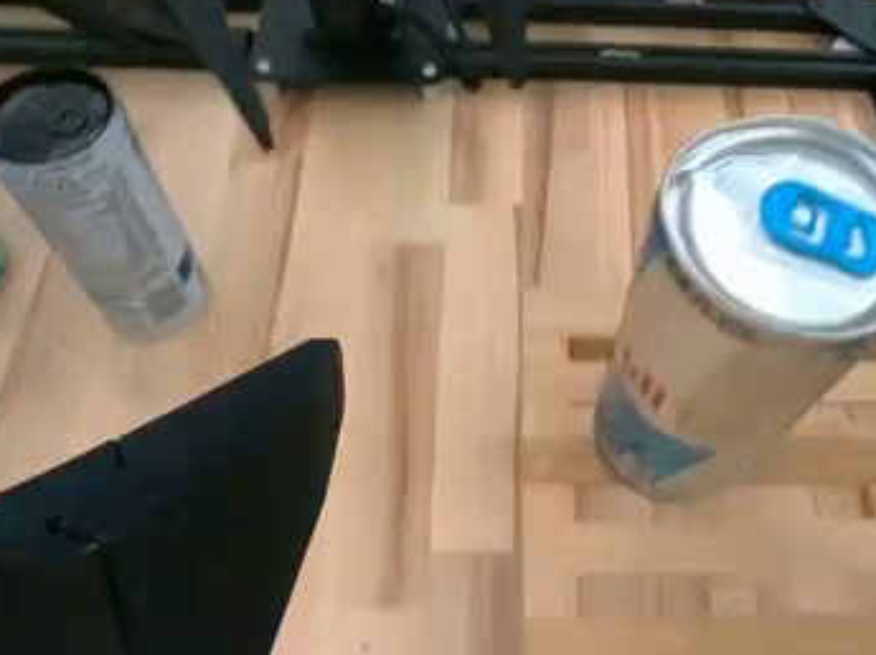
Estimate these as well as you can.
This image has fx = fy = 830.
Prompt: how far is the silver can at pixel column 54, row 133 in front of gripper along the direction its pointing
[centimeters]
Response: Around 23.4 centimeters.

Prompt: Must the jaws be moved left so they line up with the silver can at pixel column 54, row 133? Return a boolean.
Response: True

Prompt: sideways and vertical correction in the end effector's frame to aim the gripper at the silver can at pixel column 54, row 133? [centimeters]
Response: Left by 21.3 centimeters, then down by 2.7 centimeters.

